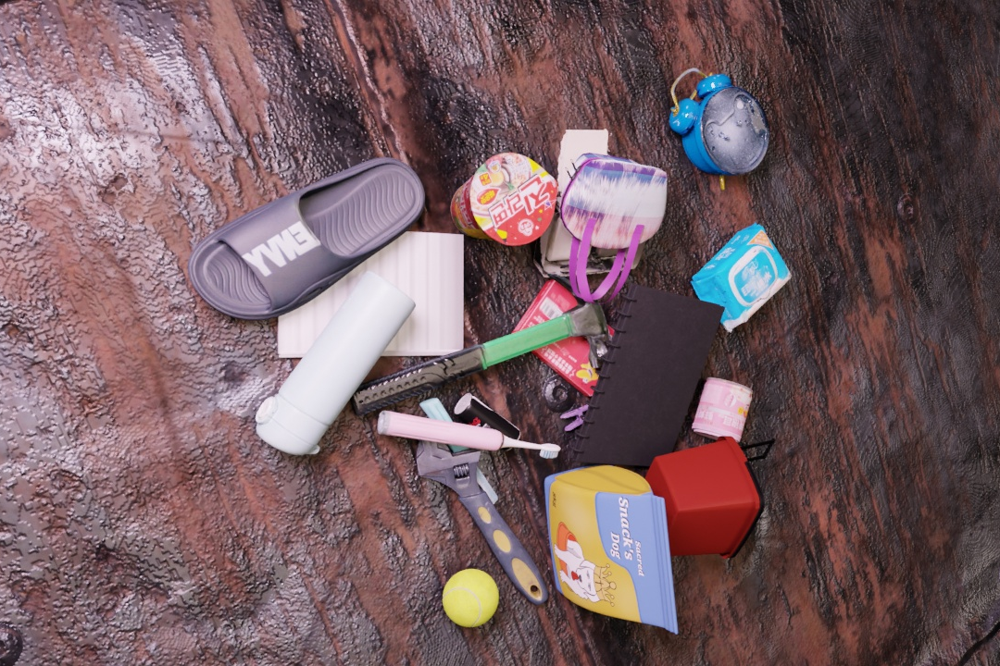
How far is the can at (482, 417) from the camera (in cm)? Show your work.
Edge pixels: (452, 412), (520, 433)
Actual size across the view ≈ 8.5 cm
Size in the image = √((520 − 452)² + (433 − 412)²) = 71 px
Focal length ≈ 850 px
Distance from the camera = focal length × actual size ÷ size in the image = 850 × 8.5 ÷ 71 = 101.8 cm
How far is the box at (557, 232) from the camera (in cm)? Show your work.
Edge pixels: (591, 129), (591, 275)
Actual size across the view ≈ 18.2 cm
Size in the image = 275 − 129 = 146 px
Distance from the camera = focal length × actual size ÷ size in the image = 850 × 18.2 ÷ 146 = 106.0 cm
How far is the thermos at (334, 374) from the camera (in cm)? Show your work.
Edge pixels: (388, 281), (276, 447)
Actual size across the view ≈ 21.3 cm
Size in the image = √((388 − 276)² + (447 − 281)²) = 200 px
Distance from the camera = focal length × actual size ÷ size in the image = 850 × 21.3 ÷ 200 = 90.5 cm
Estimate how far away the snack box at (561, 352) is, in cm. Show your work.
Edge pixels: (519, 319), (596, 383)
Actual size across the view ≈ 12.7 cm
Size in the image = √((596 − 519)² + (383 − 319)²) = 100 px
Distance from the camera = focal length × actual size ÷ size in the image = 850 × 12.7 ÷ 100 = 108.0 cm
